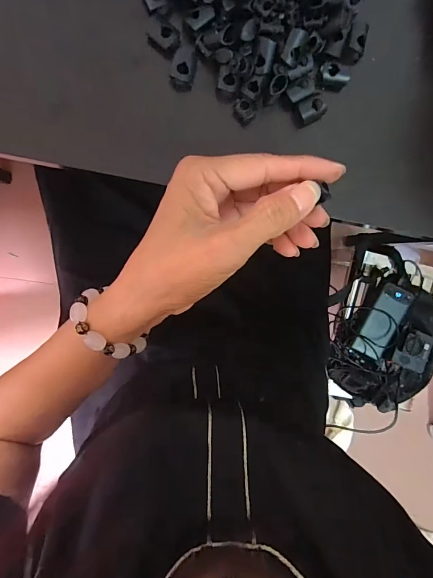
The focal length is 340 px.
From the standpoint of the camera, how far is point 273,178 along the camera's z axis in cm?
19.4

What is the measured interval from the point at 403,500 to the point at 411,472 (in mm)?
109

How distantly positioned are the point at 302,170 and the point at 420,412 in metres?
1.136

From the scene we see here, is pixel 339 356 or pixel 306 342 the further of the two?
pixel 339 356

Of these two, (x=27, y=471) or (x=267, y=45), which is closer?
(x=267, y=45)

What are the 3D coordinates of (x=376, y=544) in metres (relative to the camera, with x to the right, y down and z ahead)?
(0.084, 0.134, 0.181)

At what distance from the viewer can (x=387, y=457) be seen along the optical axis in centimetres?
115.7

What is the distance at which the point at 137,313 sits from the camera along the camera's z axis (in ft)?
0.650

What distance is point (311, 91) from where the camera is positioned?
23.5cm

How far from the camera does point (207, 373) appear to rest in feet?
1.112

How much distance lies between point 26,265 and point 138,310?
91.9 centimetres

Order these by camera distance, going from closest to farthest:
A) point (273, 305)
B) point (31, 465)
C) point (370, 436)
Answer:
point (31, 465)
point (273, 305)
point (370, 436)

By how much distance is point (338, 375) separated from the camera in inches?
27.17

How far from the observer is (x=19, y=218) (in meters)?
0.924

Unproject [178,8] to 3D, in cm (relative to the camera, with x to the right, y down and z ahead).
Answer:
(-2.5, -18.4, 22.6)

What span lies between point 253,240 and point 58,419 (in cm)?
23.7

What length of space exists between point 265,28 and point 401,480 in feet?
4.356

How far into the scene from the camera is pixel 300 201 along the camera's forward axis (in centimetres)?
18.6

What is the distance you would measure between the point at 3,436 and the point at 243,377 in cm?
21.1

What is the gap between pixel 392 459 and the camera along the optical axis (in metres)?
1.140

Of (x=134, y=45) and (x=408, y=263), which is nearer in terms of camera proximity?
(x=134, y=45)

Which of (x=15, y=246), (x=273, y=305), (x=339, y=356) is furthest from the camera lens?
(x=15, y=246)

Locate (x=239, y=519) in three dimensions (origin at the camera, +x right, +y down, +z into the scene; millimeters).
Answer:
(14, 137, 205)
